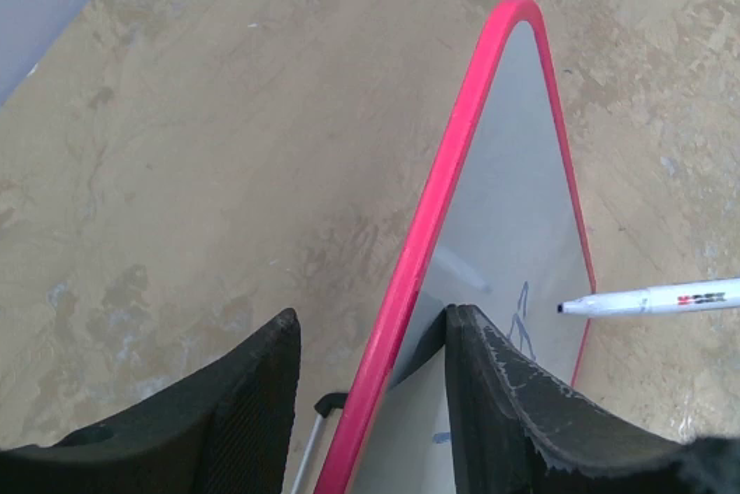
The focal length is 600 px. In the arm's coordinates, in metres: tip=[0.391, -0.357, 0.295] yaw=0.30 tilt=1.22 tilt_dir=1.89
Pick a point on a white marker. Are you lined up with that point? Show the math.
White marker: at (736, 293)
Spot straight below the gripper: (381, 316)
Offset right in the picture ≈ 0.112 m
Offset up in the picture ≈ 0.018 m
Picture right, in the arm's axes = (cos(yaw), sin(yaw)) = (cos(0.30), sin(0.30)) = (0.955, 0.296)
Picture up, in the arm's axes = (-sin(yaw), cos(yaw)) = (-0.296, 0.955)
Move = offset right · picture right + offset up · picture up = 0.112 · (0.955, 0.296) + 0.018 · (-0.296, 0.955) = (0.102, 0.050) m
Goal = tip + move = (0.391, -0.357) + (0.102, 0.050) = (0.493, -0.307) m
Distance to move = √(0.102² + 0.050²) = 0.114 m
Lined up (within 0.02 m)? 0.114 ≥ 0.02, so no
